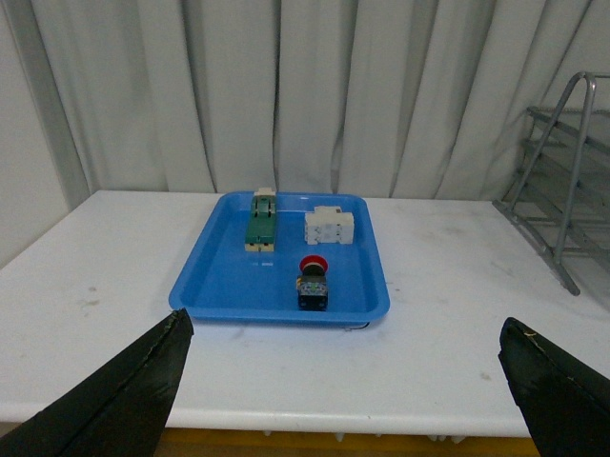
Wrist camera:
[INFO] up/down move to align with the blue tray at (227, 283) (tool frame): Down 249 mm
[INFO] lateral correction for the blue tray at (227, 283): Left
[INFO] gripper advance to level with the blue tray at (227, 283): 340 mm
